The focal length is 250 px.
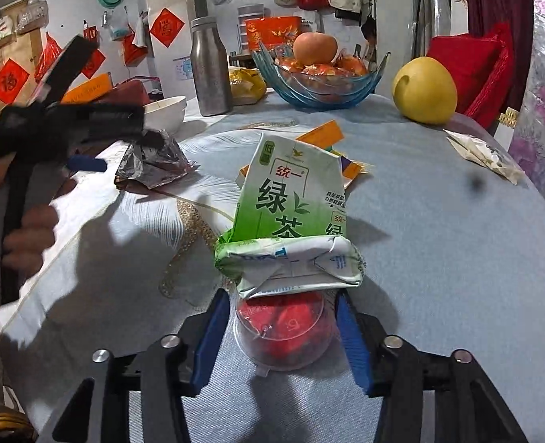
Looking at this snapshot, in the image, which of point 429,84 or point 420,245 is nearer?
point 420,245

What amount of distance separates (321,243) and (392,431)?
0.252 ft

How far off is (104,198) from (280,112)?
308mm

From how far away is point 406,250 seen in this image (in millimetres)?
156

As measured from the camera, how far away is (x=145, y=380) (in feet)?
0.175

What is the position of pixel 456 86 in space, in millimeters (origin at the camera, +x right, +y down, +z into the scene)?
(562, -430, 519)

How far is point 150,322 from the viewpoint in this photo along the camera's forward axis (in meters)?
0.131

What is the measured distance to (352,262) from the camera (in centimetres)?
10.3

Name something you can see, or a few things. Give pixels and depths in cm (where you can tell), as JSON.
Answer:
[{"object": "pale tablecloth", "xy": [463, 240], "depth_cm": 15.4}, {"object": "red-filled clear cup", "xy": [282, 332]}, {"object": "crushed green tea carton", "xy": [294, 215], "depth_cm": 12.3}]

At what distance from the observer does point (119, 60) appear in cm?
186.6

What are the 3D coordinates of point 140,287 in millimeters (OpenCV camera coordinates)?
(-94, 46, 152)

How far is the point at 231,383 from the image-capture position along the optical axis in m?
0.102

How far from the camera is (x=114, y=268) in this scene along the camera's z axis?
0.551ft

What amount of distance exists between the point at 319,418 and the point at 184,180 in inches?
9.60

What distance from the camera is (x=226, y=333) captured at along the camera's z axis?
124 mm

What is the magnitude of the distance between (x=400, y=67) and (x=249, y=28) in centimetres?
122.1

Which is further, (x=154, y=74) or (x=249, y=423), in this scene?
(x=154, y=74)

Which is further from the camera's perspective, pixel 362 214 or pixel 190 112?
pixel 190 112
